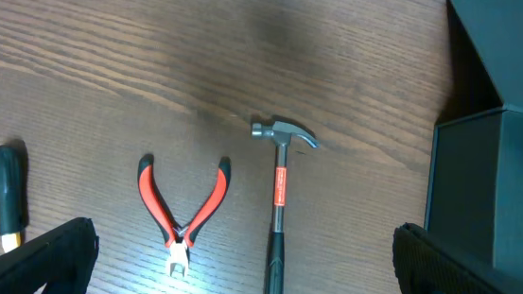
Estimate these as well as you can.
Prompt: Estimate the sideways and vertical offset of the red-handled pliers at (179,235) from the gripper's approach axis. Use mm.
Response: 61 millimeters left, 136 millimeters down.

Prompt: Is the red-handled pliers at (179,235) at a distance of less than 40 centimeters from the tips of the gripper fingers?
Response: Yes.

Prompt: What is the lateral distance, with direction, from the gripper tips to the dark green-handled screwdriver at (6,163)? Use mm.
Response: 207 millimeters left.

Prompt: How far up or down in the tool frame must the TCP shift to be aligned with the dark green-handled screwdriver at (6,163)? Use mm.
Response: 69 millimeters down.

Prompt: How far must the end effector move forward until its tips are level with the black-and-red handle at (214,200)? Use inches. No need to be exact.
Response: 6 inches.

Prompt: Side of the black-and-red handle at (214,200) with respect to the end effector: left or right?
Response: Left.

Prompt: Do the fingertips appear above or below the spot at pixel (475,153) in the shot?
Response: Below.

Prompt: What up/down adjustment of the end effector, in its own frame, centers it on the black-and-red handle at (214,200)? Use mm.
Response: 110 millimeters down.

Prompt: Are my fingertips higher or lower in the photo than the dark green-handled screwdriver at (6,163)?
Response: Lower.

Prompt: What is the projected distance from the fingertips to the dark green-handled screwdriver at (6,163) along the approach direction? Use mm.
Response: 151 millimeters.

